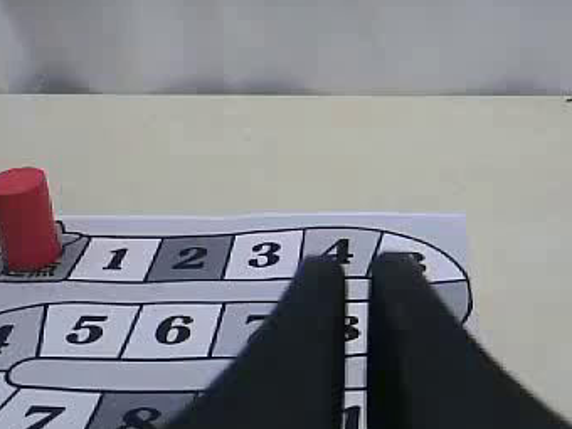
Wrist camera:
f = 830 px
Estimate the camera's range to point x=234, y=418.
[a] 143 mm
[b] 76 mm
b
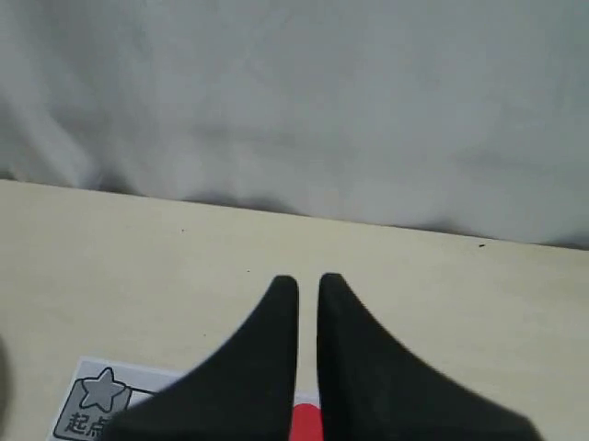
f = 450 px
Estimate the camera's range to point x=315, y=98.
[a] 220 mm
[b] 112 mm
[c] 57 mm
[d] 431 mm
d
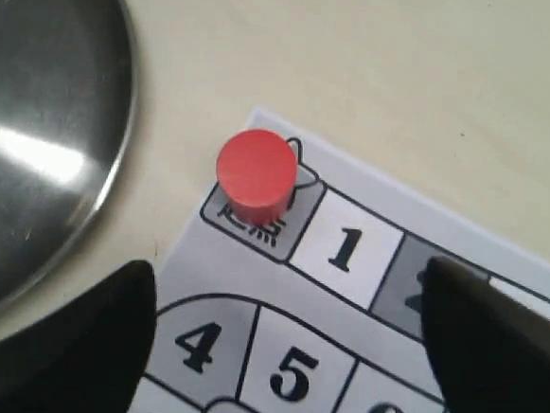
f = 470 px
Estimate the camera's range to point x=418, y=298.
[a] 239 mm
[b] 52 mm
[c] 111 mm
a
